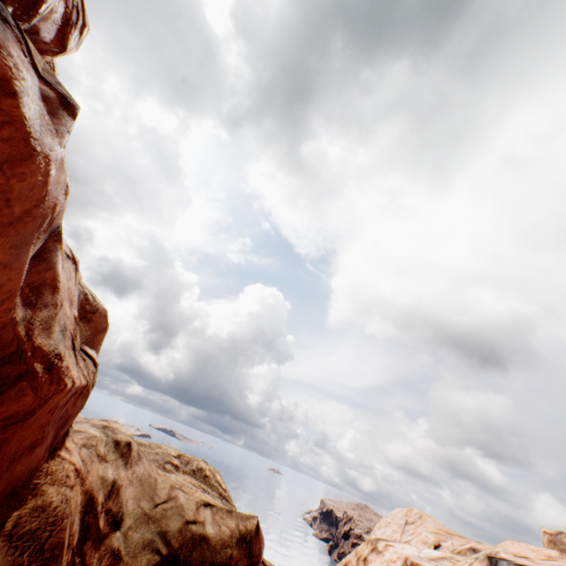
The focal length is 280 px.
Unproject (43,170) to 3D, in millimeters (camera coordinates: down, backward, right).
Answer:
(-1340, -3363, -2843)

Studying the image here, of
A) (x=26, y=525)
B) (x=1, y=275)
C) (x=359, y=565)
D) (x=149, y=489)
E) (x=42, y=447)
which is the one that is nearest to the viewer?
(x=1, y=275)

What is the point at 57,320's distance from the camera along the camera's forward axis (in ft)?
17.2

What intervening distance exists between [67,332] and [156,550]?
5666 mm

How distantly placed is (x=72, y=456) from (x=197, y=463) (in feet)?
26.5

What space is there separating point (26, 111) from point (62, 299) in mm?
3657

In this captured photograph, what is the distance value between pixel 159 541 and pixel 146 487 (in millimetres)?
1906

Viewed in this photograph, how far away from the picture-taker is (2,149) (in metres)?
2.79

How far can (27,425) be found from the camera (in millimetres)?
4387

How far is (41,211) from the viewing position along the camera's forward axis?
3715 millimetres

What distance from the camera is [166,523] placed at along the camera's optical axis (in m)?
7.55

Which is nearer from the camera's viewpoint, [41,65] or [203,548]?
[41,65]

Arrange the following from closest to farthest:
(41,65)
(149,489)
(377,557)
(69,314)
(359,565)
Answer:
(41,65), (69,314), (149,489), (377,557), (359,565)

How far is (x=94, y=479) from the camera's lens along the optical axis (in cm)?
664

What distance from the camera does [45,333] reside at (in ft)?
15.7

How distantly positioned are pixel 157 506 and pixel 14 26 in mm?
10509

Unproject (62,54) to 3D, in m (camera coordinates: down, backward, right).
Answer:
(-4.76, -5.89, -4.60)

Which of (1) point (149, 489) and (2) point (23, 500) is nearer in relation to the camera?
(2) point (23, 500)

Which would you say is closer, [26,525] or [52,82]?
[52,82]

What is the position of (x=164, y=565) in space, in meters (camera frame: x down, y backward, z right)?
(6.56, -6.57, -2.76)

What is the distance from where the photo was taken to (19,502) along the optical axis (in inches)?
172

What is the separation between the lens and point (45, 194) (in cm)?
369

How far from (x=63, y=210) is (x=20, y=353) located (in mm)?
2313
